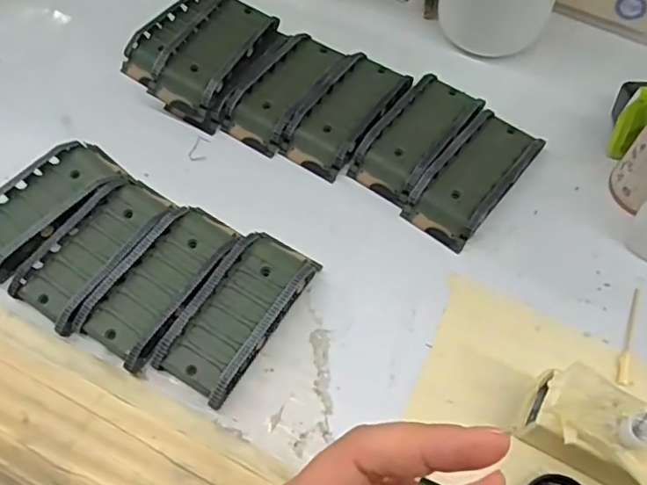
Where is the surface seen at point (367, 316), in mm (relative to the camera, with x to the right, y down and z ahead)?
(24, 41, 329)

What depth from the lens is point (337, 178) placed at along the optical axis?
37.4 cm

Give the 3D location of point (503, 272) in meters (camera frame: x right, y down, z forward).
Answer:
(0.104, 0.018, 0.343)

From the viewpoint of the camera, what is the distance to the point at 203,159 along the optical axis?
38.4 cm

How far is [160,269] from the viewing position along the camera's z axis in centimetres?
33.1

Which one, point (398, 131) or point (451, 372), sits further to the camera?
point (398, 131)

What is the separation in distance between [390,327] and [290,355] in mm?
57

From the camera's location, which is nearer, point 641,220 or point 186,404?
point 186,404

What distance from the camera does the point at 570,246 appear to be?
13.92 inches

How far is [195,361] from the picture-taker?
30.5 centimetres

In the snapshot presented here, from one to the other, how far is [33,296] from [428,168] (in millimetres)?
237

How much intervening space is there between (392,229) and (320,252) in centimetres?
4.6

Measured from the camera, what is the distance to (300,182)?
0.38 meters

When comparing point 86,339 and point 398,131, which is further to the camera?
point 398,131

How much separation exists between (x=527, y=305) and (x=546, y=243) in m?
0.04

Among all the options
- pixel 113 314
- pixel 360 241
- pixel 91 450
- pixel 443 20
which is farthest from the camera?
pixel 443 20

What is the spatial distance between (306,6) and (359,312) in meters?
0.26

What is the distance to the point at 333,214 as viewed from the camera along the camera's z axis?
0.36 meters

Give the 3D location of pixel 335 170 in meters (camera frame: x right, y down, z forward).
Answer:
(0.007, -0.045, 0.373)

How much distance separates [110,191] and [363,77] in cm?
18.2

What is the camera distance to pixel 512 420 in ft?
0.98

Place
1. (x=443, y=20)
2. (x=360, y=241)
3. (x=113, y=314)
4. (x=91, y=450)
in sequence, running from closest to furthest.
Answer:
(x=91, y=450) < (x=113, y=314) < (x=360, y=241) < (x=443, y=20)

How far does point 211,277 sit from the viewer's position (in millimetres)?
319
